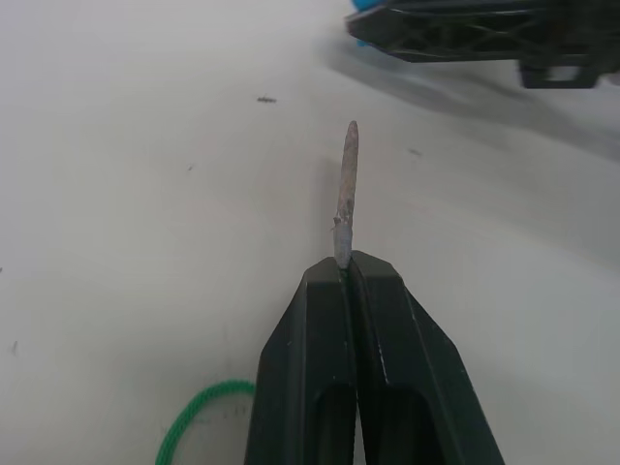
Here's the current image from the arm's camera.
So which is further, the spot at (221,392) or the spot at (325,346)? Answer: spot at (221,392)
Find the distance between the spot at (502,46) and the camera. (Unit: centimeters) Digits only. Answer: 14.0
Give me the range from the camera to the spot at (451,99). (Unit: centimeters) Digits only. Answer: 17.0
Distance from camera to the spot at (283,144) minus distance to the spot at (226,317): what is it in centimeters? Digits only. Answer: 3.7
